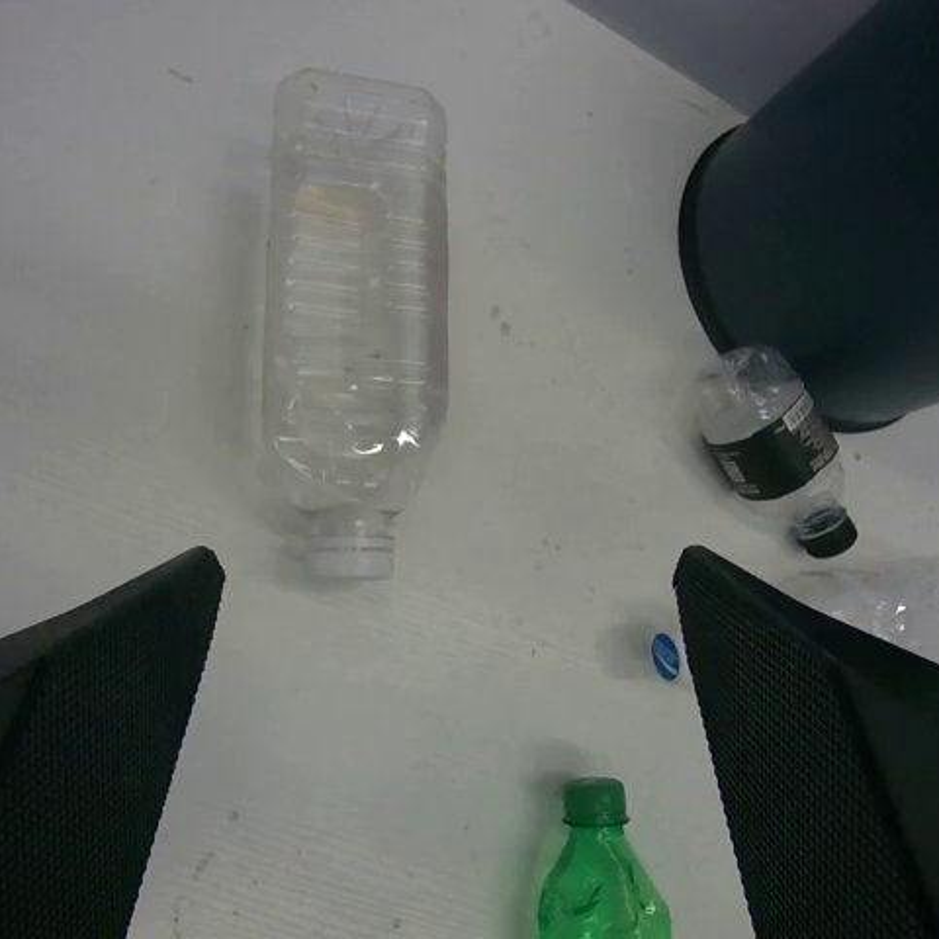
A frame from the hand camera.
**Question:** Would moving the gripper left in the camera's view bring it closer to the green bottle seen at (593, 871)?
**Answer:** No

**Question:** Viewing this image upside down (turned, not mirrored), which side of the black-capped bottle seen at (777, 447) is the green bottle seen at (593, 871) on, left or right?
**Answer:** Right

